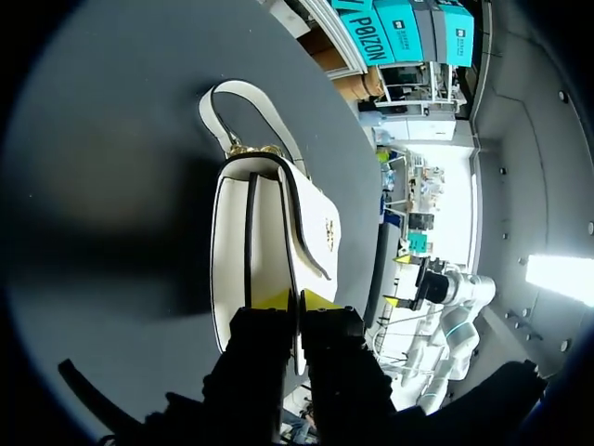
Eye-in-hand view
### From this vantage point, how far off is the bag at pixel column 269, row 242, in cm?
11.9 centimetres

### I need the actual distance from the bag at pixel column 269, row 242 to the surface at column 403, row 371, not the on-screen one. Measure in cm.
219.7 centimetres

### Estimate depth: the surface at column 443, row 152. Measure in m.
3.992 metres

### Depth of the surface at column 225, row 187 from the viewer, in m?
0.130 metres

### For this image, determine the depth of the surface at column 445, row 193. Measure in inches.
166.4 inches

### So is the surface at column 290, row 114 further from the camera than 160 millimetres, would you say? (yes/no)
Yes

